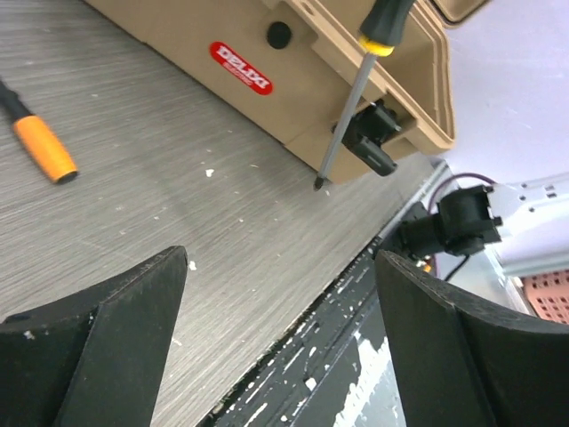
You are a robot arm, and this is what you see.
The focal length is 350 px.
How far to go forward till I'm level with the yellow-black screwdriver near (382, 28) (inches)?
3.2
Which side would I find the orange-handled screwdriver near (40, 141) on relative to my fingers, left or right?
left
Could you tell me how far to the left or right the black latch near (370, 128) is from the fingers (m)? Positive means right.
0.089
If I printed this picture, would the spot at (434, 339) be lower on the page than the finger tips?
yes
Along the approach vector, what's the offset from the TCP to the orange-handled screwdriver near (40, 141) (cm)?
13.1
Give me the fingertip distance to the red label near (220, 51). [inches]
11.1
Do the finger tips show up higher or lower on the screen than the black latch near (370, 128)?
lower
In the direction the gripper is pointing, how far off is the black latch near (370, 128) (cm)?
21.3
